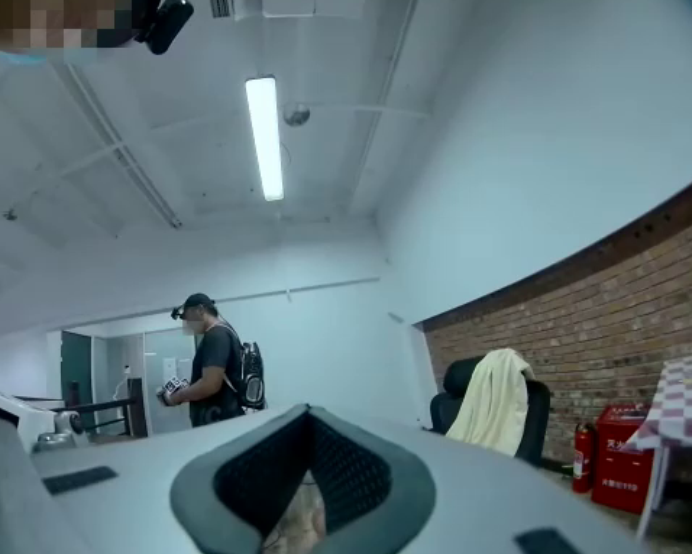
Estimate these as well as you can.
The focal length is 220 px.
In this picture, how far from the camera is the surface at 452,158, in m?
~1.58 metres.
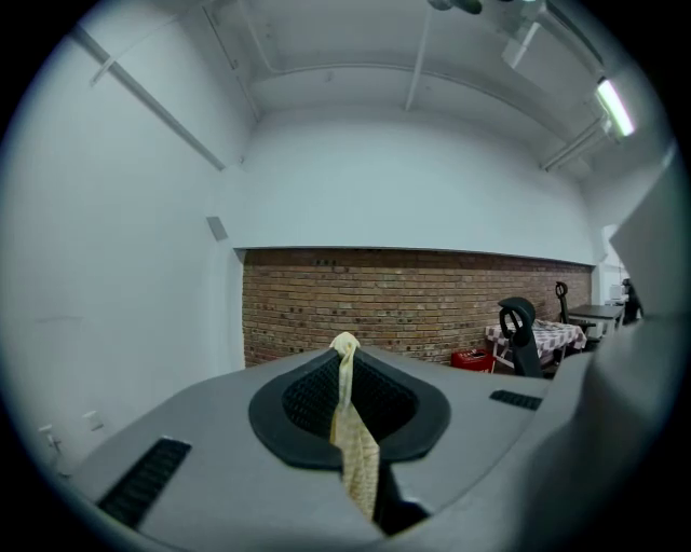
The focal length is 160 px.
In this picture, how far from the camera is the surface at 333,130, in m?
~1.20 metres.
